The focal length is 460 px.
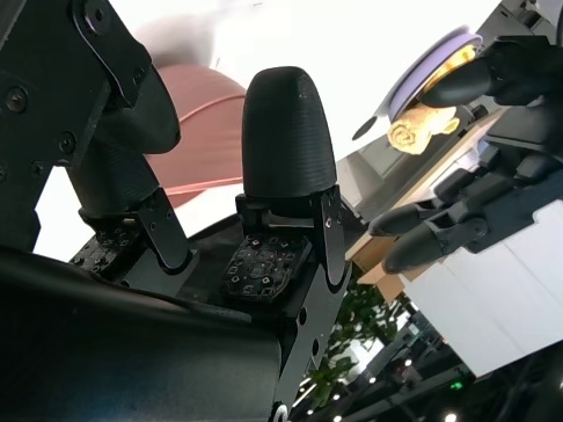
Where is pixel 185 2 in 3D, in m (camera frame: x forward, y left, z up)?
(0.273, 0.056, 0.122)

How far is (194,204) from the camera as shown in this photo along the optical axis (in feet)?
1.767

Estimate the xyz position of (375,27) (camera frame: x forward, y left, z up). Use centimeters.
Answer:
(50.2, -10.3, 20.1)

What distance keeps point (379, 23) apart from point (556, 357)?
11.754 feet

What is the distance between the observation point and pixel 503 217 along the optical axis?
0.256m

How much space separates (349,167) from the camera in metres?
2.078

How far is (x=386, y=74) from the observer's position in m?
0.663

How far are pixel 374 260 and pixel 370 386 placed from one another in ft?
8.382

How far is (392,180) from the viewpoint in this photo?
79.07 inches

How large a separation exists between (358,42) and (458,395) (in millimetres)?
4111

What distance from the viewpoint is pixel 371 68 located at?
601 millimetres

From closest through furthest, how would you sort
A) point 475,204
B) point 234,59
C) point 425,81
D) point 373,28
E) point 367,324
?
point 475,204
point 234,59
point 373,28
point 425,81
point 367,324

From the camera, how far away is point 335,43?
0.462m

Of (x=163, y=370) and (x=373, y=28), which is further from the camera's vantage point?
(x=373, y=28)

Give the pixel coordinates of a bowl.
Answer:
(192, 118)

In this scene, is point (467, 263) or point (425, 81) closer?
point (425, 81)

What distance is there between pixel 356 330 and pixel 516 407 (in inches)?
49.23

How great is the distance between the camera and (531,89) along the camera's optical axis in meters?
0.252
